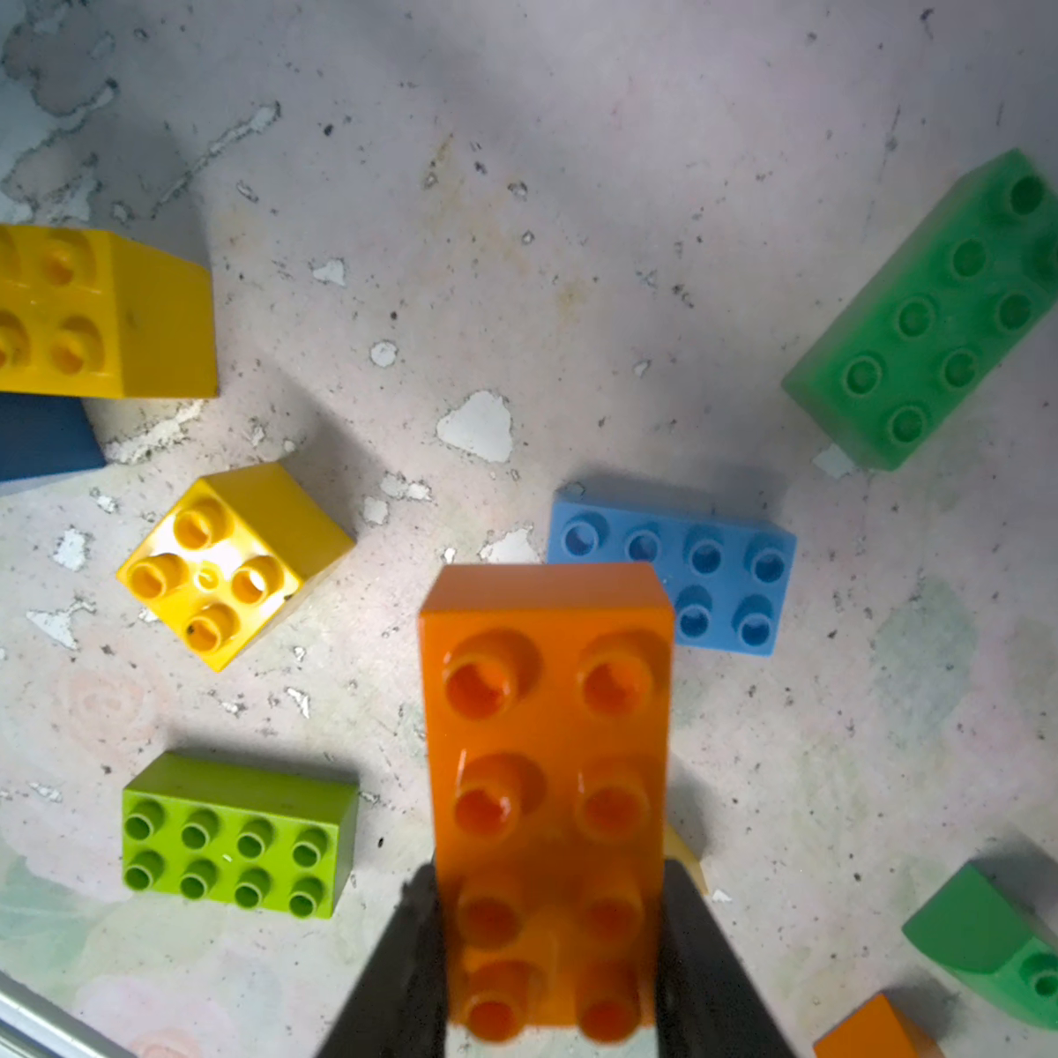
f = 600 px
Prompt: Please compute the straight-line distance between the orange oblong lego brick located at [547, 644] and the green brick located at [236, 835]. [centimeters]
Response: Straight line: 15.1 centimeters.

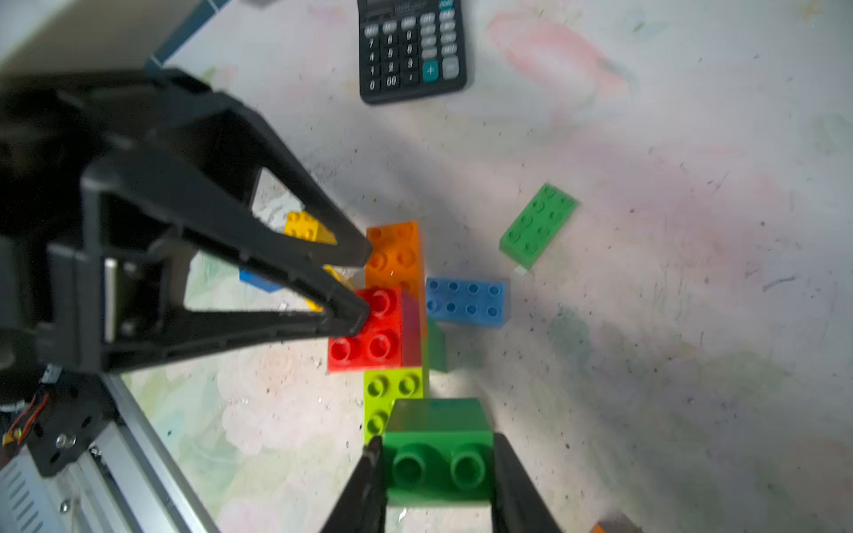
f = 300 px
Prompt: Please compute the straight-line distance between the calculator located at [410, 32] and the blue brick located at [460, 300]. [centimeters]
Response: Straight line: 30.1 centimeters.

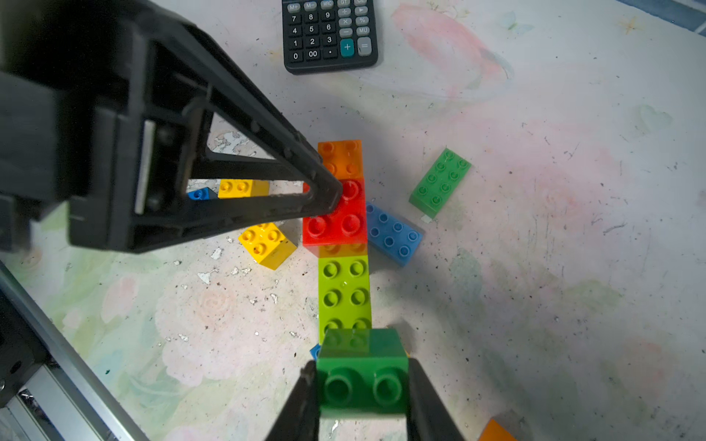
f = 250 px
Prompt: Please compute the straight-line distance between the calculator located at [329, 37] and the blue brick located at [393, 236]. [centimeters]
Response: Straight line: 26.0 centimeters.

